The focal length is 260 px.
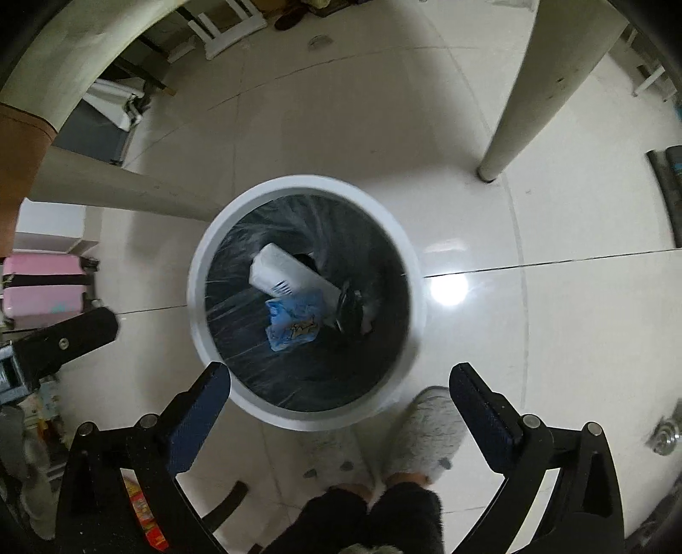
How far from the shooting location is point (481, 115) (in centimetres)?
37.2

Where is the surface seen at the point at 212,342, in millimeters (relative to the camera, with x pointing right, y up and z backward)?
(-138, -59, -260)

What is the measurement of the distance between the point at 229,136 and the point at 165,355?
23.26 inches

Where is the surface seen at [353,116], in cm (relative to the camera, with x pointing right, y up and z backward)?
(3.0, 34.3, -43.8)

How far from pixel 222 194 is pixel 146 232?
12.19 inches

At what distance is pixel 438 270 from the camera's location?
1.360ft

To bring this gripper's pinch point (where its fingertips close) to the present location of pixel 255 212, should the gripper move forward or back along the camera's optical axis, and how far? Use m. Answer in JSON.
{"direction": "forward", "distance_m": 0.109}

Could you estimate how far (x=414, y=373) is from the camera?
1.406 feet

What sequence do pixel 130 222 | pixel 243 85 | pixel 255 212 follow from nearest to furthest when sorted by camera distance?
1. pixel 255 212
2. pixel 243 85
3. pixel 130 222

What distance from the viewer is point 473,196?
1.287 feet

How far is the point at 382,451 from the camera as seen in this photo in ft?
1.46

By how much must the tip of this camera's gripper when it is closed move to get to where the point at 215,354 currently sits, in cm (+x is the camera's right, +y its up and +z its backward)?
(-13.6, -3.5, -12.9)

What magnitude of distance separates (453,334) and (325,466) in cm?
34.2

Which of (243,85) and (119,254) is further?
(119,254)

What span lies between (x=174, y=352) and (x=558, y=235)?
0.90 meters

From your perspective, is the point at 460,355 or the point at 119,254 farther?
the point at 119,254

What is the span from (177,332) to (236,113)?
0.57 meters

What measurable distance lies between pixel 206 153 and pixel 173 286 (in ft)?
1.13

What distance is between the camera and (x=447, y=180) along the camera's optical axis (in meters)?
0.40

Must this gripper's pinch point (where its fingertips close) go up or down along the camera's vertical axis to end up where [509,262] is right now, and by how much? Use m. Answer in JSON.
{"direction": "up", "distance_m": 0.082}

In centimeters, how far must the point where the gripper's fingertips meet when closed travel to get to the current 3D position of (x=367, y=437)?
41.4

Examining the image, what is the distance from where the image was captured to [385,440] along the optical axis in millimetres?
443

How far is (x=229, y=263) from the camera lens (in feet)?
0.90

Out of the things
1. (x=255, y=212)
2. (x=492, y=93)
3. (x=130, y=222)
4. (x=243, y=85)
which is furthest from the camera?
(x=130, y=222)

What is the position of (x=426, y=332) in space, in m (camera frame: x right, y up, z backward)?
(0.150, -0.073, -0.422)

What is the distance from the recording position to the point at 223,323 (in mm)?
288

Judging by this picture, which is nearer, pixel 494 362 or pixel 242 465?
pixel 494 362
